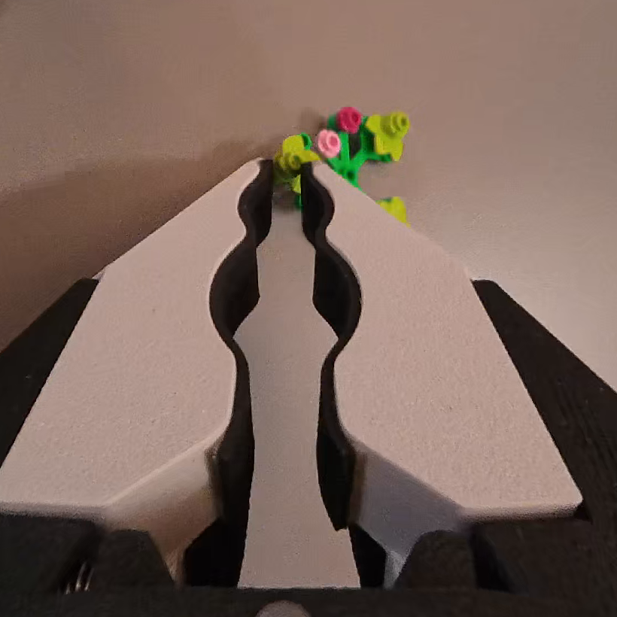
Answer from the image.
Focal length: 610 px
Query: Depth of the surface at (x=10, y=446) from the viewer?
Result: approx. 7.3 centimeters
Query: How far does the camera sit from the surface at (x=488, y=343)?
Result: approx. 8.7 centimeters
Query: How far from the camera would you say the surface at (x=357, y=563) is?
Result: approx. 18.3 centimeters
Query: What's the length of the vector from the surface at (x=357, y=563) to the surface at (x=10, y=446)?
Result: approx. 13.2 centimeters
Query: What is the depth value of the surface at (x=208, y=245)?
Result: approx. 10.3 centimeters
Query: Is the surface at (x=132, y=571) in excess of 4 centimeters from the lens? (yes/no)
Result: yes
